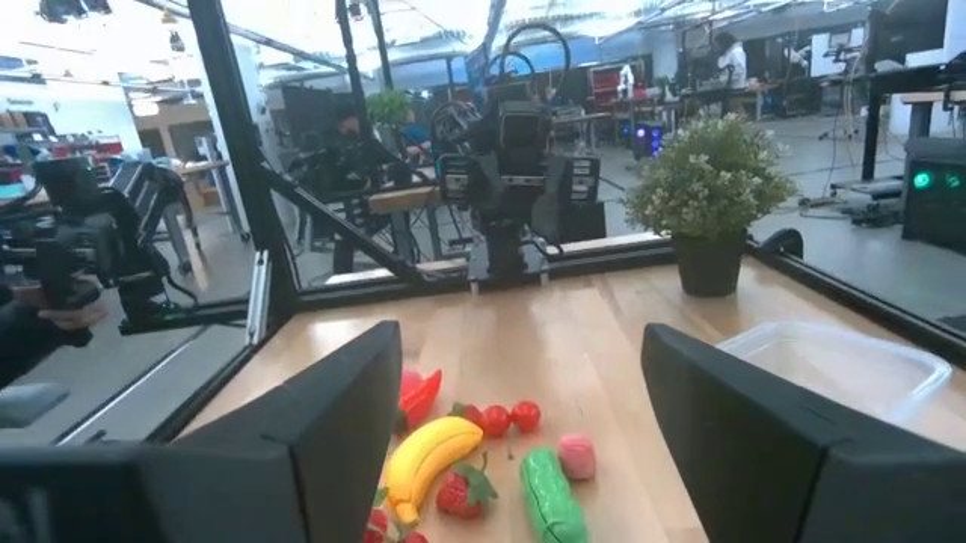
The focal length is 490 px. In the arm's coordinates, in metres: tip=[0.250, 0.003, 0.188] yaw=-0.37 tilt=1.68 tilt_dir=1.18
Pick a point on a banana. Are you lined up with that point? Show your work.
Banana: at (447, 438)
Spot straight below the gripper: below the image
Gap right in the image ≈ -0.061 m
Gap up in the image ≈ 0.238 m
Image right, in the arm's axes = (cos(yaw), sin(yaw)) = (cos(-0.37), sin(-0.37)) = (0.932, -0.362)
Image up, in the arm's axes = (-sin(yaw), cos(yaw)) = (0.362, 0.932)
Move = gap right × image right + gap up × image up = -0.061 × (0.932, -0.362) + 0.238 × (0.362, 0.932) = (0.029, 0.244) m
New position = tip + move = (0.250, 0.003) + (0.029, 0.244) = (0.279, 0.247) m
Distance to move = √(0.029² + 0.244²) = 0.246 m
Lined up (within 0.02 m)? 0.246 ≥ 0.02, so no
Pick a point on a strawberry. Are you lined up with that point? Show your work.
Strawberry: at (464, 495)
Spot straight below the gripper: below the image
Gap right in the image ≈ -0.048 m
Gap up in the image ≈ 0.180 m
Image right, in the arm's axes = (cos(yaw), sin(yaw)) = (cos(-0.37), sin(-0.37)) = (0.932, -0.362)
Image up, in the arm's axes = (-sin(yaw), cos(yaw)) = (0.362, 0.932)
Move = gap right × image right + gap up × image up = -0.048 × (0.932, -0.362) + 0.180 × (0.362, 0.932) = (0.020, 0.185) m
New position = tip + move = (0.250, 0.003) + (0.020, 0.185) = (0.270, 0.188) m
Distance to move = √(0.020² + 0.185²) = 0.186 m
Lined up (within 0.02 m)? 0.186 ≥ 0.02, so no
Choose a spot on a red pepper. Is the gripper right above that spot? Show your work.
Red pepper: at (417, 400)
Spot straight below the gripper: below the image
Gap right in the image ≈ -0.095 m
Gap up in the image ≈ 0.309 m
Image right, in the arm's axes = (cos(yaw), sin(yaw)) = (cos(-0.37), sin(-0.37)) = (0.932, -0.362)
Image up, in the arm's axes = (-sin(yaw), cos(yaw)) = (0.362, 0.932)
Move = gap right × image right + gap up × image up = -0.095 × (0.932, -0.362) + 0.309 × (0.362, 0.932) = (0.023, 0.322) m
New position = tip + move = (0.250, 0.003) + (0.023, 0.322) = (0.273, 0.325) m
Distance to move = √(0.023² + 0.322²) = 0.323 m
Lined up (within 0.02 m)? 0.323 ≥ 0.02, so no
